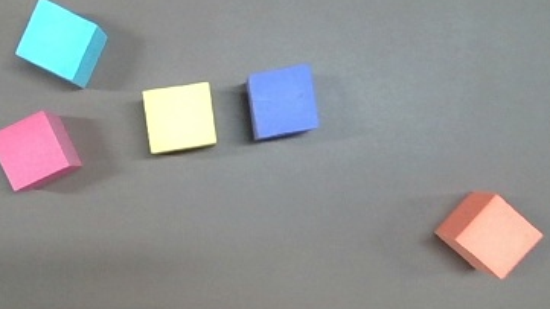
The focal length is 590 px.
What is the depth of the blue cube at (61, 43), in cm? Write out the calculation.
Actual span ≈ 5.7 cm
Endpoints: (49, 70), (76, 15)
Apparent span = √((76 - 49)² + (70 - 15)²) = 61 px
Distance from the camera = focal length · actual span / apparent span = 590 · 5.7 / 61 = 55.1 cm
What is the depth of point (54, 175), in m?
0.579
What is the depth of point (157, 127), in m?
0.558
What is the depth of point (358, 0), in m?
0.602
